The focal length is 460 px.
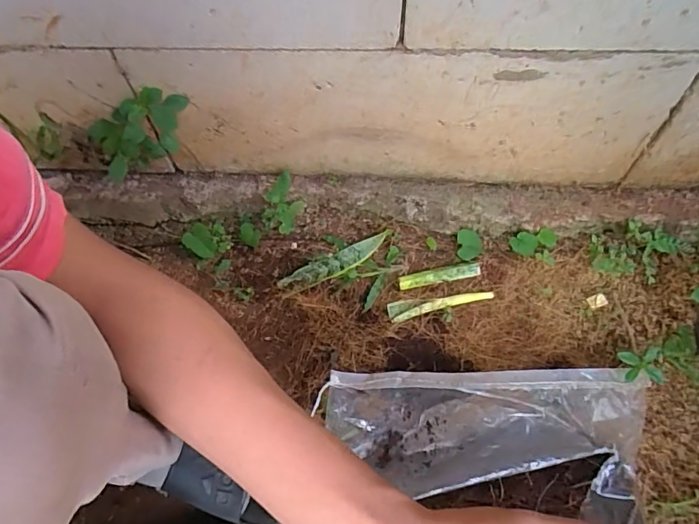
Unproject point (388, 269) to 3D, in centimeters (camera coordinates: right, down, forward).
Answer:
(5.1, 1.0, 61.8)

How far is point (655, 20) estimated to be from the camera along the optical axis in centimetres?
40.7

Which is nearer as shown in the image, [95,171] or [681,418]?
[681,418]

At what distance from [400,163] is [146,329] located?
0.40 metres

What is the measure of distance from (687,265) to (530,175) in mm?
216

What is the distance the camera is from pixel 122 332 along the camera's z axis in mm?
291

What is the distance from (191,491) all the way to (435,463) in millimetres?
254

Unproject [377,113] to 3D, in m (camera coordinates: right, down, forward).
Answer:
(0.032, -0.172, 0.534)

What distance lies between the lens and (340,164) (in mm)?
614

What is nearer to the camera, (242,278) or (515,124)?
(515,124)

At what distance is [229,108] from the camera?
0.55 meters

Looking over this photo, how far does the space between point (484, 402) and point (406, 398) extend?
87mm

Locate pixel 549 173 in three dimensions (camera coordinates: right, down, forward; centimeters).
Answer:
(25.2, -11.3, 59.1)

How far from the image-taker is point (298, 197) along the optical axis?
64.4 centimetres

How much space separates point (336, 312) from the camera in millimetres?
582

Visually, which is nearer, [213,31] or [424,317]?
[213,31]

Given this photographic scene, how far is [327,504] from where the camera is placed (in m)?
0.27

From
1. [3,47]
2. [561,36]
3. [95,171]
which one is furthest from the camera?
[95,171]

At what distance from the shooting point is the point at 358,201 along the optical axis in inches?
24.94

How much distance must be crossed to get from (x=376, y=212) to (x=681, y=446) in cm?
44.0

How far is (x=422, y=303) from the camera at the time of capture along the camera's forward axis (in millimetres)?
587

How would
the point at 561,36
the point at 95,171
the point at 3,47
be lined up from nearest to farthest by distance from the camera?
1. the point at 561,36
2. the point at 3,47
3. the point at 95,171

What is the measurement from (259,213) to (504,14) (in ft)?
1.30
